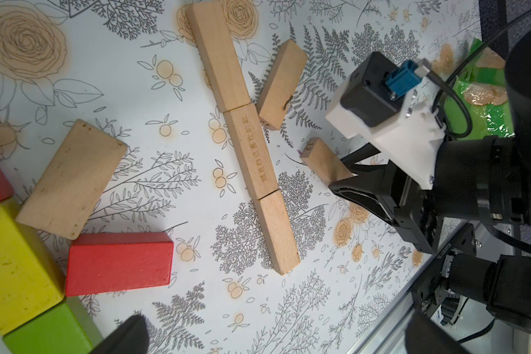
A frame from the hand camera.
[request] Which vertical way does the arm shift, in its camera's picture, to aim straight at the green block @ 54,340?
(A) up
(B) down
[reply] B
[request] Which way, and how far, should the hand shift sideways to be centered on the red block @ 115,261?
(A) left by 3.8 inches
(B) right by 3.8 inches
[reply] A
[request] tool tip to the plain block @ 59,205, distance please
(A) 2.5 inches
(B) 5.2 inches
(C) 11.1 inches
(D) 23.6 inches
[reply] B
[request] how far do the fingers have to go forward to get to the green block @ 54,340
(A) 0.6 inches
(B) 1.2 inches
(C) 0.8 inches
[reply] B
[request] Suppose you drive the end effector forward by 5 inches. Would you still come up short of the red block @ 115,261?
(A) No
(B) Yes
[reply] A
[request] To get my fingers lined up with the green block @ 54,340, which way and how far do I move sideways?
(A) left by 4.8 inches
(B) right by 4.8 inches
[reply] A
